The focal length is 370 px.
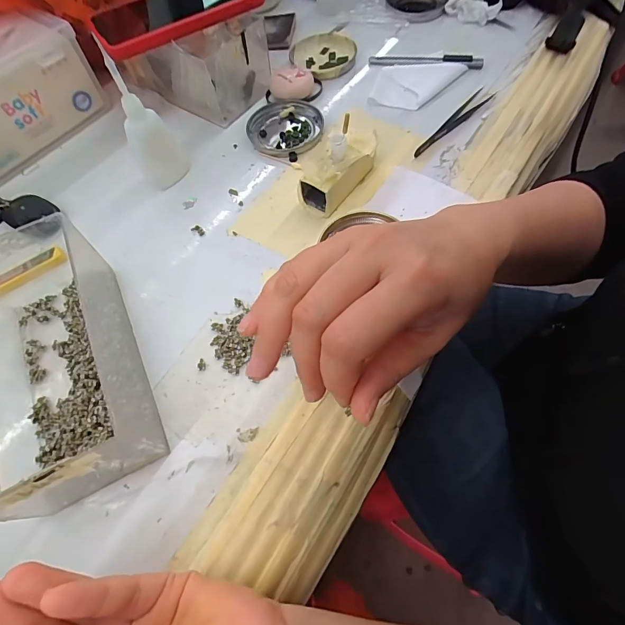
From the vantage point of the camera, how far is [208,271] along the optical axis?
1.066ft

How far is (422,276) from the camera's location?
0.476ft

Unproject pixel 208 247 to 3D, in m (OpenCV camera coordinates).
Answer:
(-0.094, -0.059, 0.333)

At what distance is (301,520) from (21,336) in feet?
0.866

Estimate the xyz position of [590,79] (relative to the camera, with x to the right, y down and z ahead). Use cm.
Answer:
(30.3, -25.4, 40.6)

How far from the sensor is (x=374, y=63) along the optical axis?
17.01 inches

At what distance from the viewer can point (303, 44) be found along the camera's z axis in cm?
46.2

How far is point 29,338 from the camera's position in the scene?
0.986ft

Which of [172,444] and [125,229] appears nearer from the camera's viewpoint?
[172,444]

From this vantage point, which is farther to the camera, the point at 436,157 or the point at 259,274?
the point at 436,157

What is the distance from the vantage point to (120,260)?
33.0cm

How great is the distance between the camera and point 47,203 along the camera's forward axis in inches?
14.19

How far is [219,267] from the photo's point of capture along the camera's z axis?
0.323 metres

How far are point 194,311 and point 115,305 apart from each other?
0.060 m

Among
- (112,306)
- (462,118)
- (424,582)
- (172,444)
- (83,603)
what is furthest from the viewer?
(424,582)

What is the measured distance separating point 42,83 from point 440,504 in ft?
1.851

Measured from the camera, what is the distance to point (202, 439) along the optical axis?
25.6cm

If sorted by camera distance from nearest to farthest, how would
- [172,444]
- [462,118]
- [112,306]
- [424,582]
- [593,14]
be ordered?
1. [172,444]
2. [112,306]
3. [462,118]
4. [593,14]
5. [424,582]

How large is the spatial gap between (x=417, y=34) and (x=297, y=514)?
0.546 metres

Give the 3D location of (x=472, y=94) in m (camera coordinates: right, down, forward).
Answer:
(0.169, -0.230, 0.393)

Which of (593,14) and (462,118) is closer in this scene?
(462,118)

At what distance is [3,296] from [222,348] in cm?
19.7
